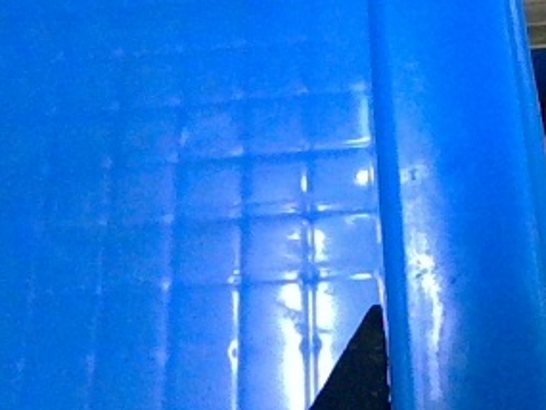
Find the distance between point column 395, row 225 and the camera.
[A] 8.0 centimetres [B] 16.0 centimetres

A

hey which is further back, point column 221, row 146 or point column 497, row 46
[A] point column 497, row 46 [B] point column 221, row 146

B

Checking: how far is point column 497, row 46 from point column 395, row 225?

2.3 centimetres.

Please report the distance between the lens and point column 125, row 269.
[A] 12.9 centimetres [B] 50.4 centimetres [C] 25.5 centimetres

C

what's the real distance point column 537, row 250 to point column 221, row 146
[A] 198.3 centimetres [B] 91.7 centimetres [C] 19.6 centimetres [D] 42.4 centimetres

C

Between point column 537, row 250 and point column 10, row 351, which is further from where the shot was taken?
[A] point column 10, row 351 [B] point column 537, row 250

A

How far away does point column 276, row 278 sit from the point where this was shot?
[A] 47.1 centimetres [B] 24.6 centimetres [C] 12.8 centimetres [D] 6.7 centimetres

B

